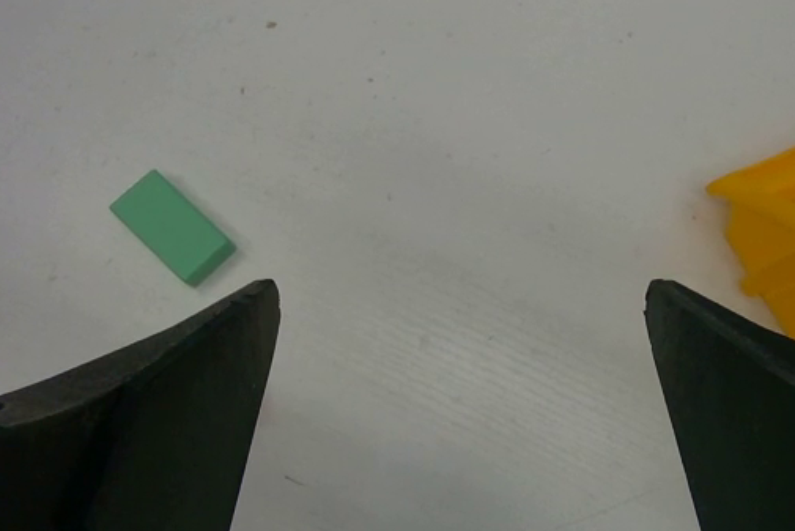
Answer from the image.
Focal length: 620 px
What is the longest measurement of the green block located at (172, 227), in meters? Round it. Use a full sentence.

The object referred to as the green block located at (172, 227) is roughly 0.06 meters long.

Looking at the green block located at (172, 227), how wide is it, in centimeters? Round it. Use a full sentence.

The breadth of the green block located at (172, 227) is about 3 centimeters.

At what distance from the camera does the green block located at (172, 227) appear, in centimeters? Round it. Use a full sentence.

From where the picture was taken, the green block located at (172, 227) is about 31 centimeters away.

